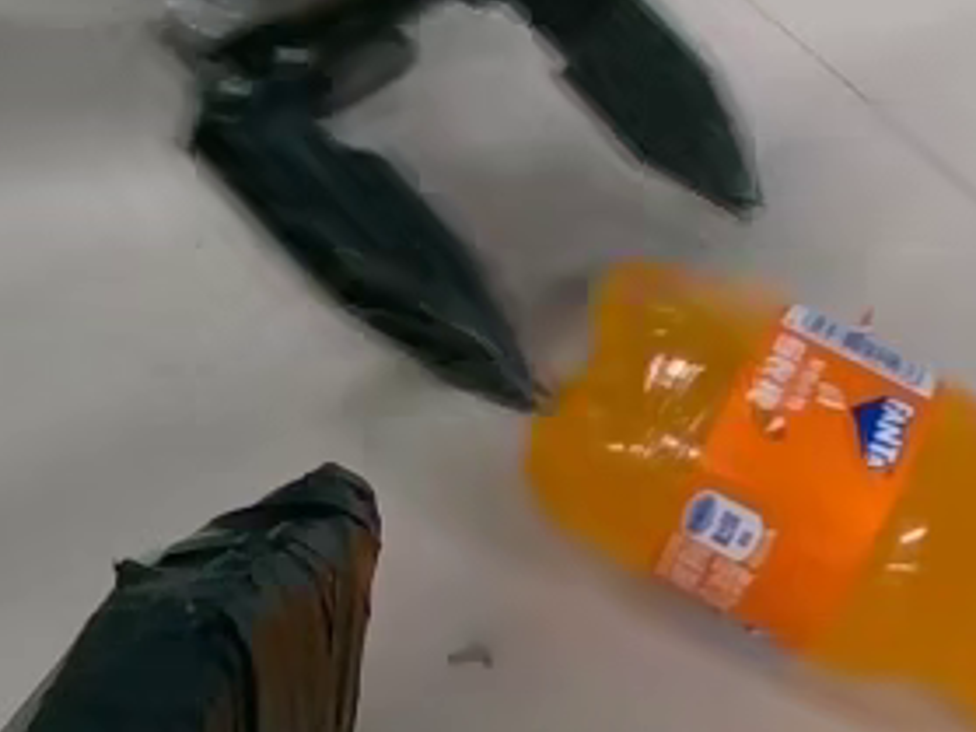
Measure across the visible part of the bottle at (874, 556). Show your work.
True span ≈ 5.5 cm
Edges: (820, 663), (958, 391)
Span in the image = √((958 − 820)² + (663 − 391)²) = 305 px
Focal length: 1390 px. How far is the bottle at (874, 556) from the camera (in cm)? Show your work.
Depth = focal length × true span / span in the image = 1390 × 5.5 / 305 = 25.1 cm
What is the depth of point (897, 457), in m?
0.24
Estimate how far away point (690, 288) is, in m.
0.26
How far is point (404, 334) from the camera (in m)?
0.25
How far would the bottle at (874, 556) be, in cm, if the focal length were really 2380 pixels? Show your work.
Depth = focal length × true span / span in the image = 2380 × 5.5 / 305 = 42.9 cm
